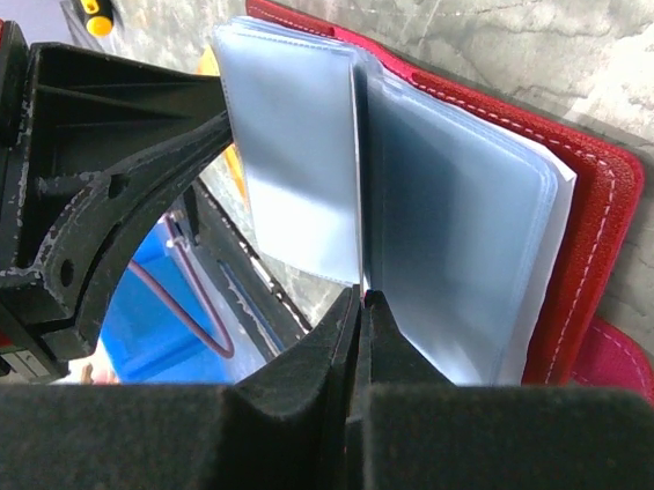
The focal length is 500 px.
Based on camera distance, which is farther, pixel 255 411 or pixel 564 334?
pixel 564 334

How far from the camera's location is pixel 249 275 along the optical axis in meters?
0.371

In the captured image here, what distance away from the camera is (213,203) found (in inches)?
15.11

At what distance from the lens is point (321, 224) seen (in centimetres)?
19.1

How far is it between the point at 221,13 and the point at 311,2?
0.277 feet

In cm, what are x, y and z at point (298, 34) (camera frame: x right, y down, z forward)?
(-0.9, -6.8, 16.1)

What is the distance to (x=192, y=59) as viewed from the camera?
289 millimetres

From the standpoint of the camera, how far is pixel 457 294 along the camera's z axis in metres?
0.133

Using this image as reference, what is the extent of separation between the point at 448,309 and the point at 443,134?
5.0cm

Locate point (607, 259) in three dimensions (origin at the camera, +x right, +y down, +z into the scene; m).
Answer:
(0.056, 0.003, 0.095)

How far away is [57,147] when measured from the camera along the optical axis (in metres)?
0.179

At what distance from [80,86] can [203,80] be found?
0.044 m

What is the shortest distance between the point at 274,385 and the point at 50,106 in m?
0.147

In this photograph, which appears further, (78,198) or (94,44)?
(94,44)

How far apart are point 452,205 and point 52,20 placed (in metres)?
0.693

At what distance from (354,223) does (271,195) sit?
1.74 inches

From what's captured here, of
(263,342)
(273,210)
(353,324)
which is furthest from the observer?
(263,342)

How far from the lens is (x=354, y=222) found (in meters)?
0.171

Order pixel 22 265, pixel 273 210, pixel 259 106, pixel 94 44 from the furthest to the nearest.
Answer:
pixel 94 44 > pixel 273 210 > pixel 259 106 > pixel 22 265

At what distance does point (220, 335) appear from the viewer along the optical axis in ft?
1.823

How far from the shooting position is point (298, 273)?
27.9 cm

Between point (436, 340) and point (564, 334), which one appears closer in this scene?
point (564, 334)

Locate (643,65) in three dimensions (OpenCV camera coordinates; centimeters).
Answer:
(5.2, -3.0, 7.7)
